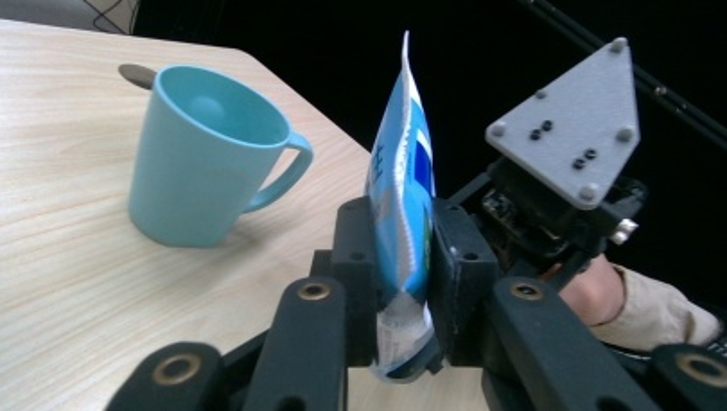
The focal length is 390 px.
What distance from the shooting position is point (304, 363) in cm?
5.3

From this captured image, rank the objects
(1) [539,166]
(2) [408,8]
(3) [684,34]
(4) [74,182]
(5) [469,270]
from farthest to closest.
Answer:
(2) [408,8] > (3) [684,34] > (4) [74,182] > (1) [539,166] > (5) [469,270]

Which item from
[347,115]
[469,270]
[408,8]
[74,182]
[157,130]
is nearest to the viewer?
[469,270]

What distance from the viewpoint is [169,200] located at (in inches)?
9.51

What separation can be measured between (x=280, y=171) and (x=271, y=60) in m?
0.945

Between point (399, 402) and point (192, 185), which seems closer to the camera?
point (192, 185)

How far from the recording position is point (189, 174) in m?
0.229

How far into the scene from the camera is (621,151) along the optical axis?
6.01 inches

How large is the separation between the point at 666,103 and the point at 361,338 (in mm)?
1080

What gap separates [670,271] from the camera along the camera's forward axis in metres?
0.965

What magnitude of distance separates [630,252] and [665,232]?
0.088 m

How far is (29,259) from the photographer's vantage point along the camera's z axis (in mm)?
210

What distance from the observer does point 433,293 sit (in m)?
0.085

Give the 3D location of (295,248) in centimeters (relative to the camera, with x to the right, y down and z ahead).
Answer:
(-6.0, 3.8, 34.0)

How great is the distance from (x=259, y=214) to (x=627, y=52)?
0.285m

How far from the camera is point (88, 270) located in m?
0.224

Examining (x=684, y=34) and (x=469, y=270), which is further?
(x=684, y=34)

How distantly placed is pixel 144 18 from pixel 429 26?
90.8 cm

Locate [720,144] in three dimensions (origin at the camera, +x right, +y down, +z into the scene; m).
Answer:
(0.779, -0.133, 0.849)

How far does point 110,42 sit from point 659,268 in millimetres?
1208

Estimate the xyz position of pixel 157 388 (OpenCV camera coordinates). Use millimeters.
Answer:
(-27, 24, 51)

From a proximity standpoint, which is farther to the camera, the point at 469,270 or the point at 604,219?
the point at 604,219

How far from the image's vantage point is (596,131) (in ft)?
0.522
